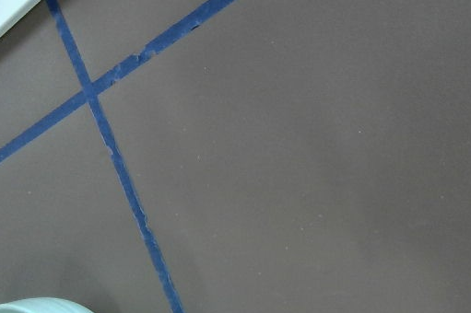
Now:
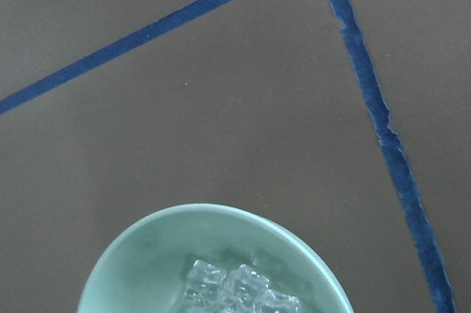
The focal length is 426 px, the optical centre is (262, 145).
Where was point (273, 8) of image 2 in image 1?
[70, 138]
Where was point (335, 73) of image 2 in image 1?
[111, 186]
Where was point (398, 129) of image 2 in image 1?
[152, 227]
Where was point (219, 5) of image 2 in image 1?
[39, 135]
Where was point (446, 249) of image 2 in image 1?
[187, 310]
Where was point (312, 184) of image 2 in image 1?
[110, 265]
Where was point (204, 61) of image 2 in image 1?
[37, 175]
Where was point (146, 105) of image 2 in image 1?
[10, 206]
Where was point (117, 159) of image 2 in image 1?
[0, 245]
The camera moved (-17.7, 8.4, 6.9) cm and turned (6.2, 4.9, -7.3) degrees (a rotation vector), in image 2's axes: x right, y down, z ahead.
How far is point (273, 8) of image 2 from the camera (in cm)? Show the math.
In image 1: (70, 138)
Lens distortion: small
With the camera's turn undone = (70, 138) rotated by (-6.2, -4.9, 7.3) degrees = (24, 157)
Disparity in x = 24 − 273 = -249 px
Pixels from centre = 24 − 262 = -238 px
Depth = (focal length × move right − pixels from centre × move ahead) ÷ disparity = (426 × (-17.7) − (-238) × 6.9) ÷ (-249) = (-7540.2 − (-1642.2)) ÷ (-249) = -5898 ÷ (-249) = 23.7 cm
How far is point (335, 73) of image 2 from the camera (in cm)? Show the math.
In image 1: (111, 186)
Lens distortion: small
With the camera's turn undone = (111, 186) rotated by (-6.2, -4.9, 7.3) degrees = (59, 212)
Disparity in x = 59 − 335 = -276 px
Pixels from centre = 59 − 262 = -203 px
Depth = (focal length × move right − pixels from centre × move ahead) ÷ disparity = (426 × (-17.7) − (-203) × 6.9) ÷ (-276) = (-7540.2 − (-1400.7)) ÷ (-276) = -6139.5 ÷ (-276) = 22.2 cm
